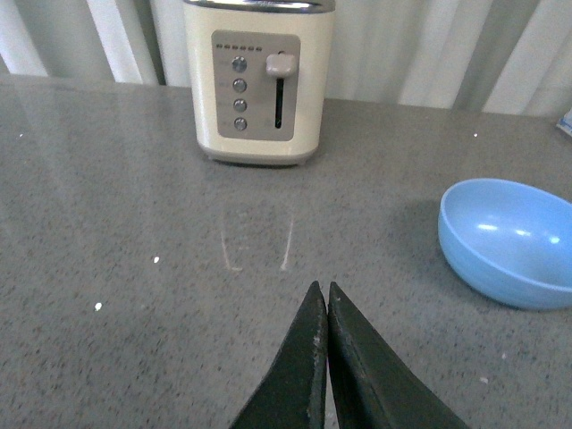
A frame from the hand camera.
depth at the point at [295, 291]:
30.9 cm
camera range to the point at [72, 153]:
48.6 cm
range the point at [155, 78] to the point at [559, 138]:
72.2 cm
